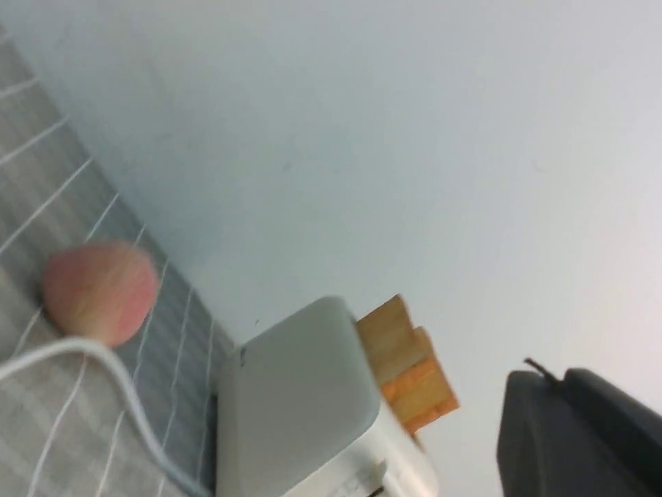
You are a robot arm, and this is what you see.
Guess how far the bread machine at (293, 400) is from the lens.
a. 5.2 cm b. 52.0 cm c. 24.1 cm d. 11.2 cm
b. 52.0 cm

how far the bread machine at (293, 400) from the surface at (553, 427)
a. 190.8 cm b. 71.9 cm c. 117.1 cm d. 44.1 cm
d. 44.1 cm

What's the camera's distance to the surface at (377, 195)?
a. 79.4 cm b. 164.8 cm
a. 79.4 cm

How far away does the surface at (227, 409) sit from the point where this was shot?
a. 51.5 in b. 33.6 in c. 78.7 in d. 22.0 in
d. 22.0 in

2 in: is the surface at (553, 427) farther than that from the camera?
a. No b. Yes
b. Yes

